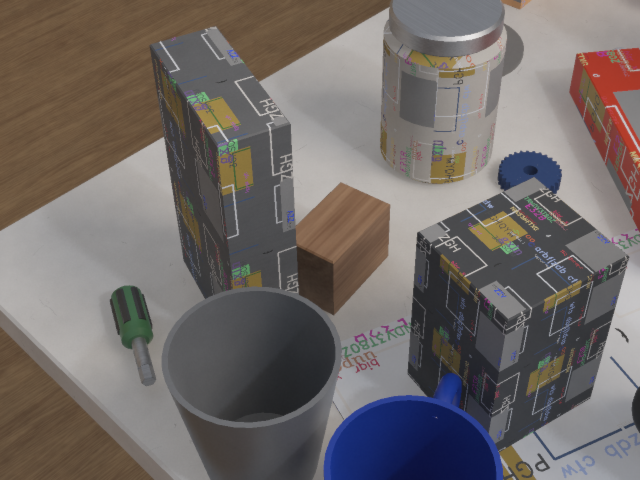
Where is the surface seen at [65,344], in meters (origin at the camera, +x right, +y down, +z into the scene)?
(-0.154, 0.063, 0.624)

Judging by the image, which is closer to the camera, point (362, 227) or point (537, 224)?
point (537, 224)

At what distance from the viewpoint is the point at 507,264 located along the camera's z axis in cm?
50.2

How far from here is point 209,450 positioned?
1.648 ft

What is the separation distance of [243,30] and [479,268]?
205.9cm

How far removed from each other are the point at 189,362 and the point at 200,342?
0.012m

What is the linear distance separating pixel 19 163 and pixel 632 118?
1.660 m

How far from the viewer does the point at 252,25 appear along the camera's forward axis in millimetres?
2491

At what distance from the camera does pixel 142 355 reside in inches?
23.56

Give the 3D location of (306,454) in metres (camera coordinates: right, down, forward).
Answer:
(-0.007, 0.107, 0.515)

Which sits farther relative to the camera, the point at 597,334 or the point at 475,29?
the point at 475,29

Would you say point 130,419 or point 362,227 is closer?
point 130,419

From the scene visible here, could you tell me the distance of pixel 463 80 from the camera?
65.4 cm

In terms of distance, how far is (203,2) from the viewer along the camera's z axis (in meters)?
2.568

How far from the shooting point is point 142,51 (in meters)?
2.421

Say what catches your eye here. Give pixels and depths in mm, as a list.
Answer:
- block (341, 246): 612 mm
- box (514, 308): 482 mm

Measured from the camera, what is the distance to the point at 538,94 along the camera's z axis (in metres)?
0.793

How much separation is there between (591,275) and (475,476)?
113 millimetres
